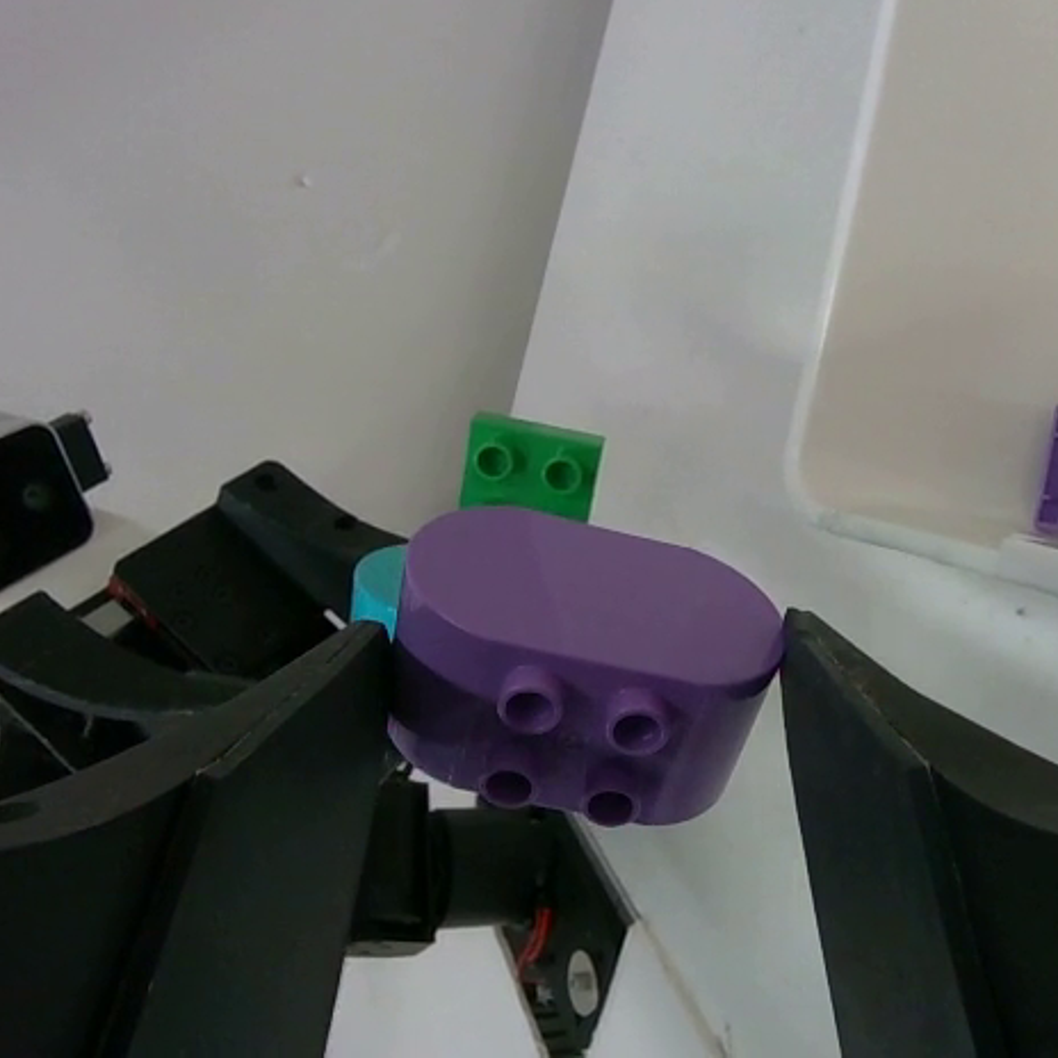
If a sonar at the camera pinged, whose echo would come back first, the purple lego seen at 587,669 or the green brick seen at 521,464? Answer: The purple lego
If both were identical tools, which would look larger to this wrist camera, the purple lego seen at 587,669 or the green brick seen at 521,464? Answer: The purple lego
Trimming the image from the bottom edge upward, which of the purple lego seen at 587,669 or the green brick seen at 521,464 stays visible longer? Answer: The green brick
